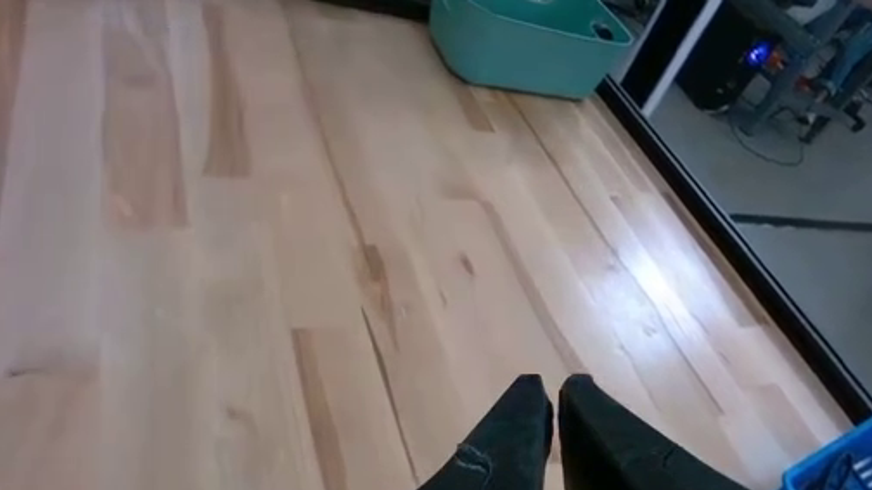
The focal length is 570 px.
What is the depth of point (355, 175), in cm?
41.8
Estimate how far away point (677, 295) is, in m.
0.470
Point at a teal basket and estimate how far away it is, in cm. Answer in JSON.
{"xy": [532, 45], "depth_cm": 54.9}
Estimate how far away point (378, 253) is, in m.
0.375
